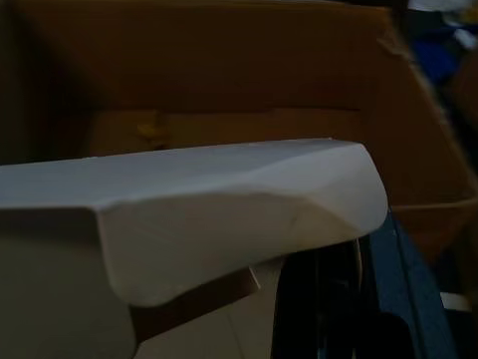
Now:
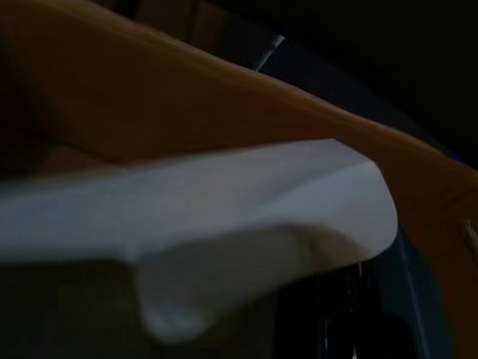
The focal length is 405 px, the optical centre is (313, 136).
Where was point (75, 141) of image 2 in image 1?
[112, 97]
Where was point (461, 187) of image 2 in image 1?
[369, 23]
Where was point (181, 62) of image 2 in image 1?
[156, 3]
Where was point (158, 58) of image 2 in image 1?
[142, 6]
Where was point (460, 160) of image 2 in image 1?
[361, 6]
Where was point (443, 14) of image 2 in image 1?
out of view
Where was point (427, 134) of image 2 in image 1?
out of view
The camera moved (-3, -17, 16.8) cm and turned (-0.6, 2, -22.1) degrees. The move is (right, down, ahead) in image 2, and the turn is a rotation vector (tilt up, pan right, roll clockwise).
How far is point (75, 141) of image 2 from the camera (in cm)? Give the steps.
In image 1: (112, 97)
Lens distortion: small
Corrected for the turn = (112, 97) rotated by (0.6, -2, 22.1) degrees = (125, 15)
Disparity in y = 15 − 141 = -126 px
Pixels from centre = 15 − 136 = -121 px
Depth = (focal length × move down − pixels from centre × move ahead) / disparity = (405 × (-17) − (-121) × 16.8) / (-126) = (-6885 − (-2032.8)) / (-126) = -4852.2 / (-126) = 38.5 cm
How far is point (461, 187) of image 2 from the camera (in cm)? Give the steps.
In image 1: (369, 23)
Lens distortion: small
Corrected for the turn = (369, 23) rotated by (0.6, -2, 22.1) degrees = (394, 46)
Disparity in y = 46 − 187 = -141 px
Pixels from centre = 46 − 136 = -90 px
Depth = (focal length × move down − pixels from centre × move ahead) / disparity = (405 × (-17) − (-90) × 16.8) / (-141) = (-6885 − (-1512)) / (-141) = -5373 / (-141) = 38.1 cm
